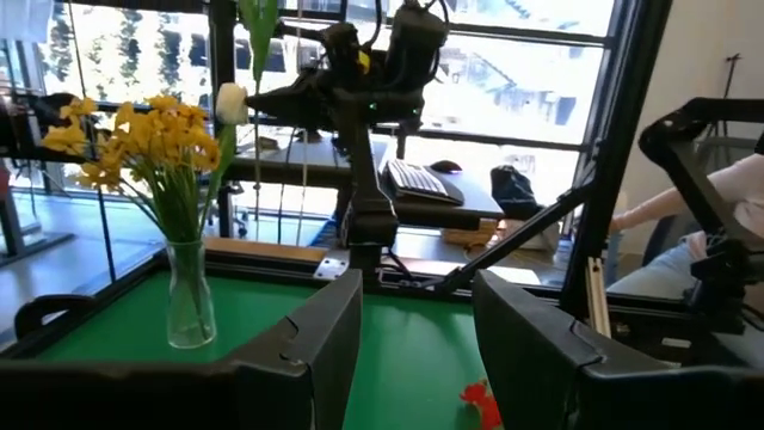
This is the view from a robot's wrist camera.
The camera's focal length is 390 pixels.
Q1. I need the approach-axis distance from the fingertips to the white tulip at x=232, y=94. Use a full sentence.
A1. The white tulip at x=232, y=94 lies ahead of the gripper tips, along the gripper axis, by 342 millimetres.

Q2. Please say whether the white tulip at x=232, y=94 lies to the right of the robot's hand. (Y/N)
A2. N

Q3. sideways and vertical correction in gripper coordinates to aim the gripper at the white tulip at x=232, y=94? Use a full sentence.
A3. The alignment correction needed for the white tulip at x=232, y=94 in the gripper frame is 178 millimetres to the left and 39 millimetres up.

